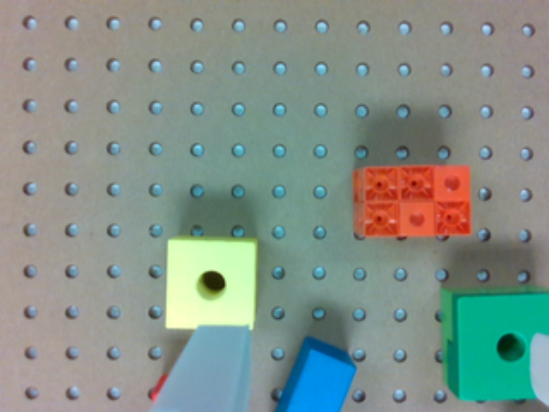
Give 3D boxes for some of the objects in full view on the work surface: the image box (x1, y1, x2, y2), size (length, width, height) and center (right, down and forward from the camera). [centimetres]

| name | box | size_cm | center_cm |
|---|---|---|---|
| yellow cube block | [166, 237, 257, 330] | [5.1, 4.9, 3.2] | [-3.5, 4.3, 31.1] |

